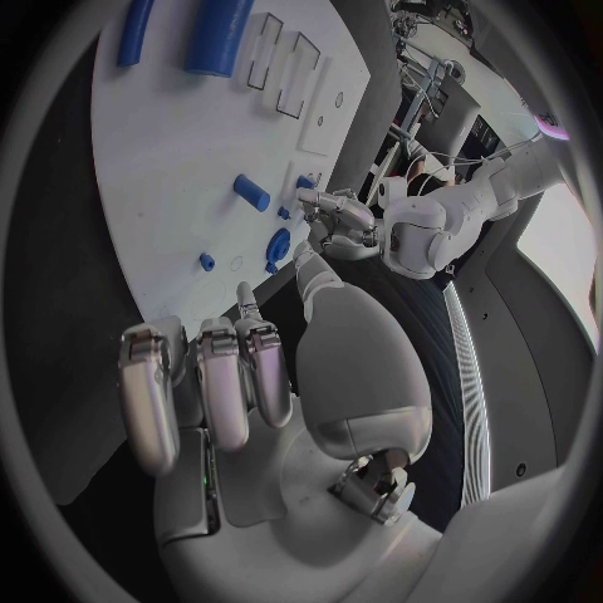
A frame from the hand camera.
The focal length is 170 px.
Which sits further from the lens, the spot at x=269, y=235 or the spot at x=444, y=313?

The spot at x=444, y=313.

dist the tiny blue peg at x=206, y=260 to the spot at x=354, y=172?

0.510 meters.

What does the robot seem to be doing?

Handling blue parts on a table

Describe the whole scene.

A robot hand with metallic and white fingers is seen up close, with a second robot arm and hand reaching toward a white table. Several blue pieces and a couple of thin rectangular frames lie on the table. Cables and other equipment are visible in the background.

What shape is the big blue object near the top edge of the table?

Cylindrical

Range to the spot at x=204, y=146?

0.101 meters.

The tiny blue peg at x=206, y=260: more than 0.07 meters from the lens or not?

Yes.

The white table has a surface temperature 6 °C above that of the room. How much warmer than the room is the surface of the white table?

The table's surface is 6 °C warmer than the room.

